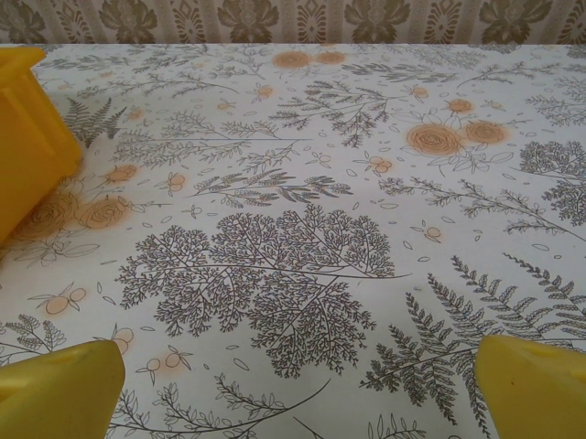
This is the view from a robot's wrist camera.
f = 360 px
fingertip-to-yellow bin at (39,150) displacement	left by 6.0 inches; up by 0.8 inches; forward by 5.5 inches
